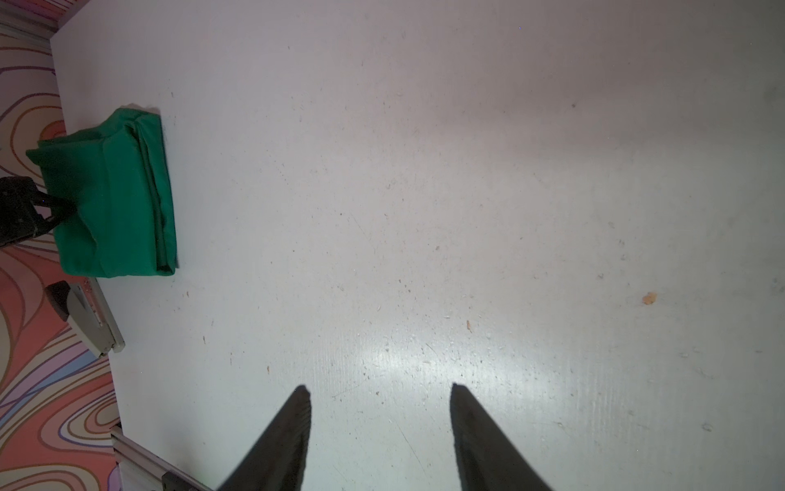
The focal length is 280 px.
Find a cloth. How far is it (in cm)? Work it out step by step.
Position in the image: (102, 166)
Opposite edges: (92, 128), (114, 276)
Apparent size = sqrt((114 - 92)^2 + (276 - 128)^2) = 150 px
True size ≈ 21.1 cm
Depth = focal length * true size / apparent size = 280 * 21.1 / 150 = 39.4 cm
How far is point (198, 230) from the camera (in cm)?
35.7
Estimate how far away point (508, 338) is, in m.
0.205
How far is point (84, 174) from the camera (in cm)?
40.6
